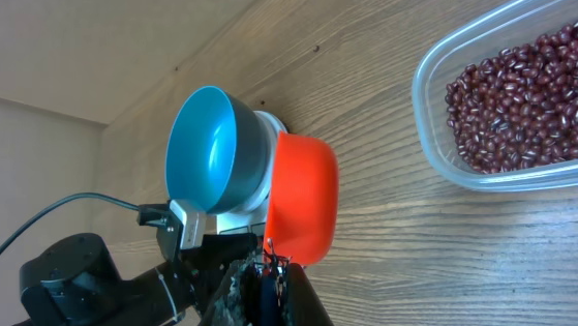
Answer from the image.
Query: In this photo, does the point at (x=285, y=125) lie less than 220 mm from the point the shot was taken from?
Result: no
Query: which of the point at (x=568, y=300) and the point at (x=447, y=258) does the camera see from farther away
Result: point at (x=447, y=258)
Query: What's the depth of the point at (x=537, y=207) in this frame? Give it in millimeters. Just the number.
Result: 252
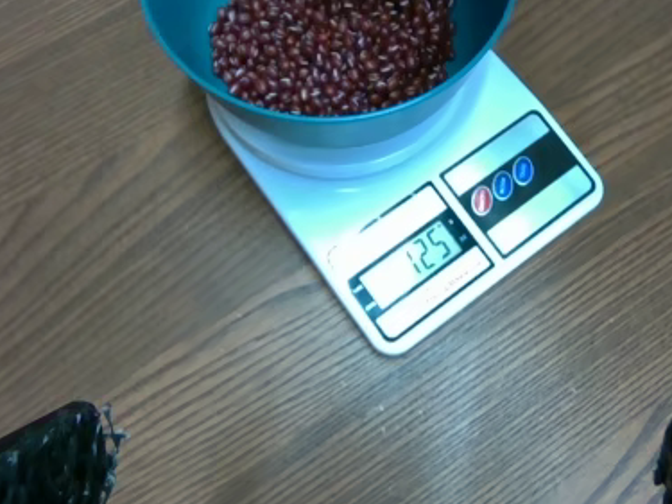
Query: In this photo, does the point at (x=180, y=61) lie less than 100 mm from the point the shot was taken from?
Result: no
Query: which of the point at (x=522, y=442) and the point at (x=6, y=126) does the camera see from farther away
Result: point at (x=6, y=126)
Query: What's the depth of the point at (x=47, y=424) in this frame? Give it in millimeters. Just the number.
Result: 87
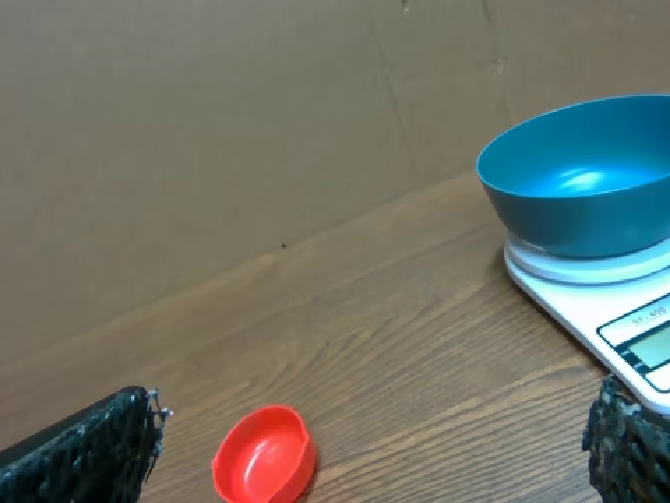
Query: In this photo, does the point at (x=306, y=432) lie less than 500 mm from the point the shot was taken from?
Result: yes
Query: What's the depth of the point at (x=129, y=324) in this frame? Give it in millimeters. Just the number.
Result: 600
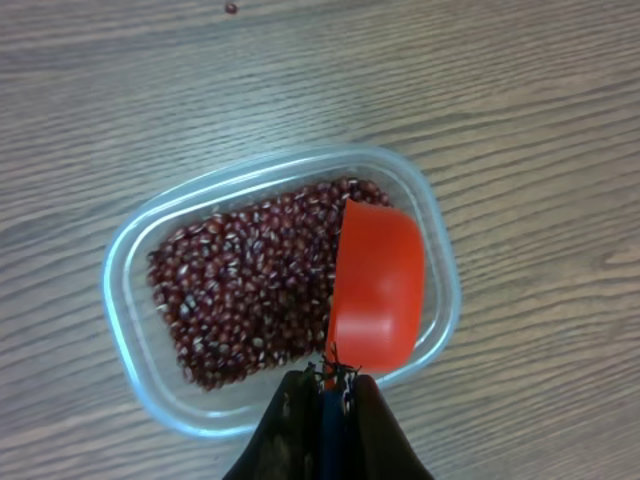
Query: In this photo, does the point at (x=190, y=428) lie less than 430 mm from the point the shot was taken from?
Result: yes
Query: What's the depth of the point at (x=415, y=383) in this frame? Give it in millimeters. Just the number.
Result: 280
